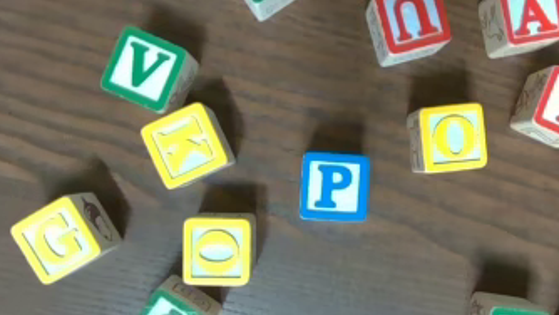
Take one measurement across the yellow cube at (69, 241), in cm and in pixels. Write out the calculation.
Physical size ~ 3.1 cm
Opposite edges: (47, 204), (84, 265)
Size in the image = sqrt((84 - 47)**2 + (265 - 204)**2) = 71 px
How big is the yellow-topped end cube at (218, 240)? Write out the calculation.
Physical size ~ 3.1 cm
Opposite edges: (218, 215), (218, 285)
Size in the image = 285 - 215 = 70 px
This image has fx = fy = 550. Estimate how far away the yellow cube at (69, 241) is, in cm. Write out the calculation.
Depth = focal length * physical size / size in the image = 550 * 3.1 / 71 = 24.0 cm
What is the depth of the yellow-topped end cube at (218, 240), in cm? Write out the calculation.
Depth = focal length * physical size / size in the image = 550 * 3.1 / 70 = 24.4 cm
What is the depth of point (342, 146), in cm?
27.5
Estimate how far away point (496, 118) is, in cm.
28.0
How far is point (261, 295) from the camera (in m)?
0.28
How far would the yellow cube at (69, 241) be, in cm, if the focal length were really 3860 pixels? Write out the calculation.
Depth = focal length * physical size / size in the image = 3860 * 3.1 / 71 = 168.5 cm
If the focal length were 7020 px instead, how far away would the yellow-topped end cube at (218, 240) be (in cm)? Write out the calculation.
Depth = focal length * physical size / size in the image = 7020 * 3.1 / 70 = 310.9 cm
